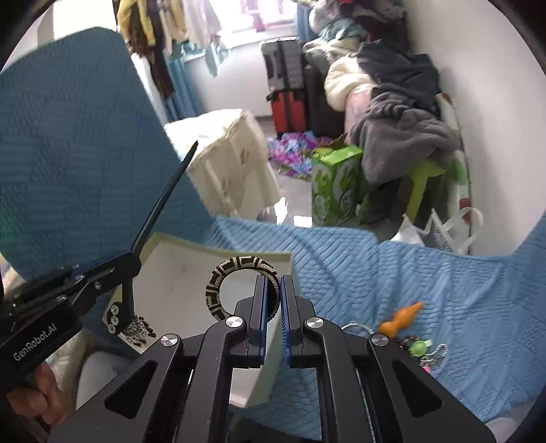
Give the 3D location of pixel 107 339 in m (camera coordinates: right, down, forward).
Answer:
(-0.253, 0.174, 0.214)

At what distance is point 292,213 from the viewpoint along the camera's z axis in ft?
3.40

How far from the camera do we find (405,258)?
0.31 m

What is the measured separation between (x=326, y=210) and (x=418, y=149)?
441 millimetres

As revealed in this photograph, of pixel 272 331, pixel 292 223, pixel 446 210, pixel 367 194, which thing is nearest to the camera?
pixel 272 331

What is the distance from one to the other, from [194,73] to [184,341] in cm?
251.0

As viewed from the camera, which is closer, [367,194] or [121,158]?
[121,158]

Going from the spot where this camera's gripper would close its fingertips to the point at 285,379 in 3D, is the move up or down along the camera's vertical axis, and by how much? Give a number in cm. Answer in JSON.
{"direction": "down", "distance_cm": 16.7}

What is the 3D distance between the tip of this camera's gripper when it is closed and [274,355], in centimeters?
12.0

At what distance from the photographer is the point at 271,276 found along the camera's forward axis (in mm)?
123

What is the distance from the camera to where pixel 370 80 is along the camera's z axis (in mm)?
665

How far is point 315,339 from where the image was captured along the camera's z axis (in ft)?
0.24

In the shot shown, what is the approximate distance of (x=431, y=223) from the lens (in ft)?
1.71

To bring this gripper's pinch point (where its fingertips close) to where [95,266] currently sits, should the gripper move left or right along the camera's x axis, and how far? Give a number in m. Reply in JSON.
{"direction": "left", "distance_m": 0.117}

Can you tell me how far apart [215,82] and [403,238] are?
225.0 centimetres

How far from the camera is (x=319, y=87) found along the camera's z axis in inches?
43.04

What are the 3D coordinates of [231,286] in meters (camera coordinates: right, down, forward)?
(-0.067, 0.100, 0.342)

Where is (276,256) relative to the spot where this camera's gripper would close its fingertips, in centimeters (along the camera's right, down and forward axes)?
(0.6, -0.3, 11.3)

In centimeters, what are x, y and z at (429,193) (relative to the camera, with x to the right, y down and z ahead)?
(57.5, -12.5, 59.6)

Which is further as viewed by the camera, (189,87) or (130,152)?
(189,87)

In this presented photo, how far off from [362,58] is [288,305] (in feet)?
3.40

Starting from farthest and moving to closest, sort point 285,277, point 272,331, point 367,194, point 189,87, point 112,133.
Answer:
point 189,87 → point 367,194 → point 112,133 → point 272,331 → point 285,277

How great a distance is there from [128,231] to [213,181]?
28.1 centimetres

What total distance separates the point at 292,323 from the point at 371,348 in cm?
3.3

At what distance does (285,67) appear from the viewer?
3.594 ft

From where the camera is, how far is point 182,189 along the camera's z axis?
37.5 centimetres

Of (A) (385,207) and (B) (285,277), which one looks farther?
(A) (385,207)
